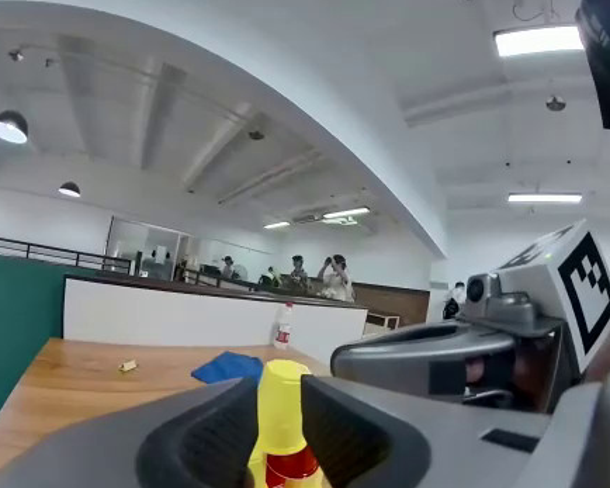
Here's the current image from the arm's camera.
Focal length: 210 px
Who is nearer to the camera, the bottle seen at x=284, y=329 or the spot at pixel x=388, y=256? the bottle seen at x=284, y=329
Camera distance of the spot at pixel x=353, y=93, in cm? 175.2 centimeters
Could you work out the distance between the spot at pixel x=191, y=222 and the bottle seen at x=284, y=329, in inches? 203.5 inches
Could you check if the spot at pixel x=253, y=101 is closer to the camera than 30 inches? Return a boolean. false
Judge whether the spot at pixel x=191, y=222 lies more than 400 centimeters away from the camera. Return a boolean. true
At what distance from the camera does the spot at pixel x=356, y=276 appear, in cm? 529.7 centimeters
